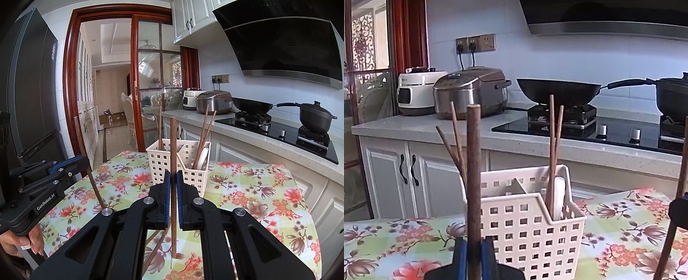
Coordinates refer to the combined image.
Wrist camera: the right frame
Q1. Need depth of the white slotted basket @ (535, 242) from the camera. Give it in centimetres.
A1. 32.2 cm

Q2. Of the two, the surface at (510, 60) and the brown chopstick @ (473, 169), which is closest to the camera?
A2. the brown chopstick @ (473, 169)

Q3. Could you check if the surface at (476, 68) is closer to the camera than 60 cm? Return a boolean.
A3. false

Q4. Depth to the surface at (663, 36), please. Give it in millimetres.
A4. 972 mm

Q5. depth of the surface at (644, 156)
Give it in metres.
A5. 0.644 m

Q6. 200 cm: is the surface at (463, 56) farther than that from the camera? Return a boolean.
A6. false

